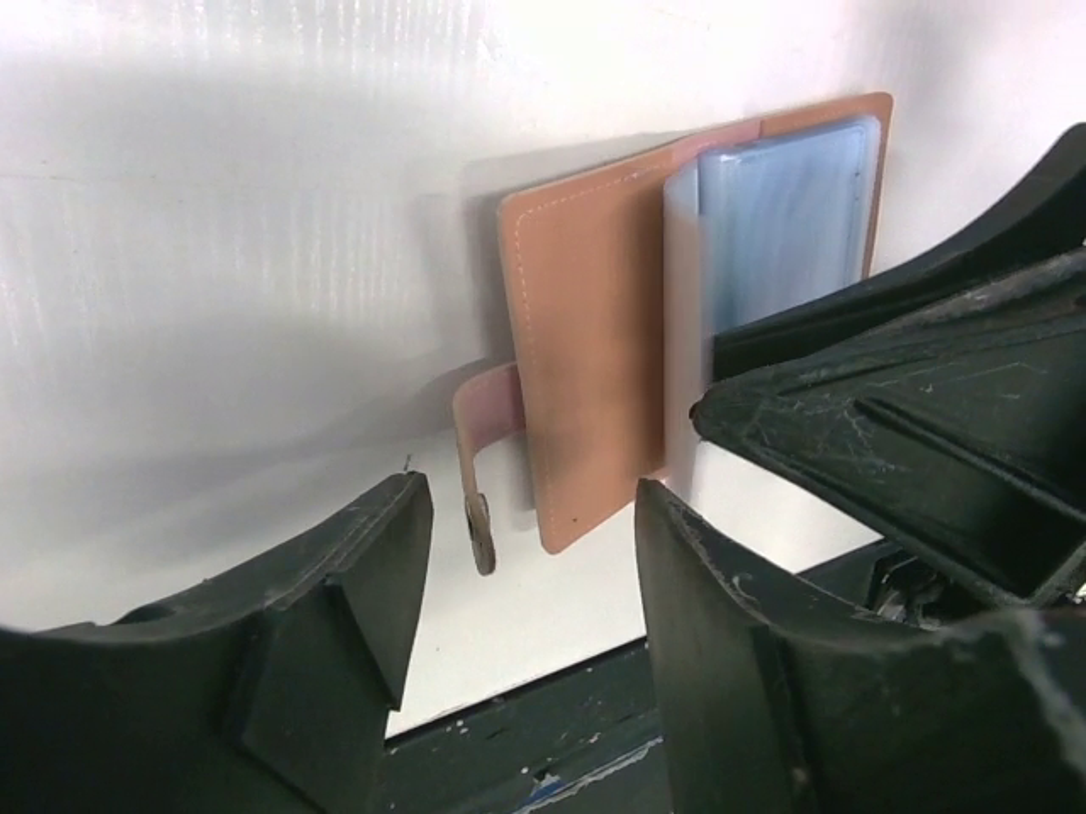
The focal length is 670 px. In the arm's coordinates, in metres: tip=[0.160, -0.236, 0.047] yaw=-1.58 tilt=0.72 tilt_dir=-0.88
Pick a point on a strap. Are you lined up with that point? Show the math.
Strap: at (487, 402)
Where the gripper would land, going straight down: (466, 431)
Offset right in the picture ≈ 0.007 m
Offset up in the picture ≈ 0.006 m
Picture right, in the arm's axes = (cos(yaw), sin(yaw)) = (cos(-1.58), sin(-1.58)) = (-0.009, -1.000)
Picture up, in the arm's axes = (-sin(yaw), cos(yaw)) = (1.000, -0.009)
Move = offset right · picture right + offset up · picture up = 0.007 · (-0.009, -1.000) + 0.006 · (1.000, -0.009) = (0.006, -0.007) m
New position = tip + move = (0.160, -0.236) + (0.006, -0.007) = (0.166, -0.243) m
Distance to move = √(0.006² + (-0.007)²) = 0.009 m
Lined up (within 0.02 m)? 0.009 < 0.02, so yes
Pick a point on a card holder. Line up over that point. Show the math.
Card holder: at (579, 236)
Where the gripper would land, going straight down: (466, 431)
Offset right in the picture ≈ 0.033 m
Offset up in the picture ≈ 0.047 m
Picture right, in the arm's axes = (cos(yaw), sin(yaw)) = (cos(-1.58), sin(-1.58)) = (-0.009, -1.000)
Picture up, in the arm's axes = (-sin(yaw), cos(yaw)) = (1.000, -0.009)
Move = offset right · picture right + offset up · picture up = 0.033 · (-0.009, -1.000) + 0.047 · (1.000, -0.009) = (0.047, -0.033) m
New position = tip + move = (0.160, -0.236) + (0.047, -0.033) = (0.207, -0.269) m
Distance to move = √(0.047² + (-0.033)²) = 0.057 m
Lined up to begin with (within 0.02 m)? 0.057 ≥ 0.02, so no
